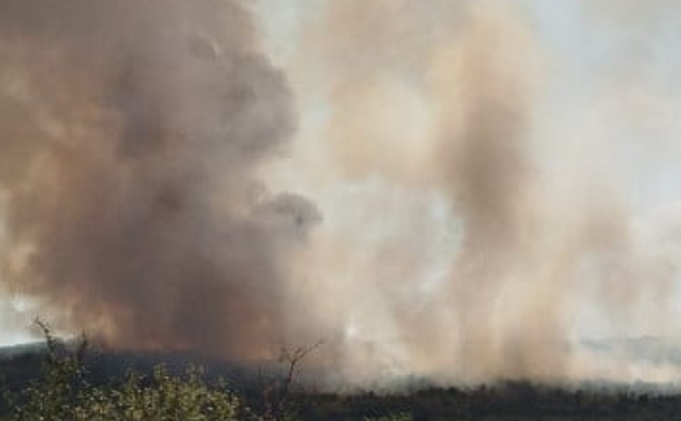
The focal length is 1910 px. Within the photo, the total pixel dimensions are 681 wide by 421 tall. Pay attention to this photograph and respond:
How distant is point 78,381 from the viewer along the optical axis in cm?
6035

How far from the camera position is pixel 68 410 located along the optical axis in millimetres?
59146

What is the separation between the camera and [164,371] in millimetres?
62962

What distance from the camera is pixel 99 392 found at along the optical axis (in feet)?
193

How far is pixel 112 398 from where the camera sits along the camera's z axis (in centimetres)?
6495

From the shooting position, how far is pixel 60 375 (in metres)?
58.5
